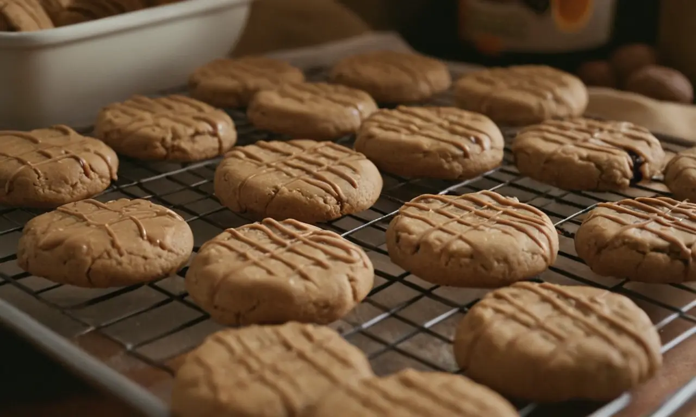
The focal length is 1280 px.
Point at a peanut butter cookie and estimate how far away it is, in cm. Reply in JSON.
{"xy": [471, 240], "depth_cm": 48.0}
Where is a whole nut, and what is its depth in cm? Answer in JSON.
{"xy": [632, 59], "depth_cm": 75.0}
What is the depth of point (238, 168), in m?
0.54
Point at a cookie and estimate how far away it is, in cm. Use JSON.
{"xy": [557, 343], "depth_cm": 42.0}
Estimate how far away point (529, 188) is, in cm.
57.4
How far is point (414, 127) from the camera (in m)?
0.59
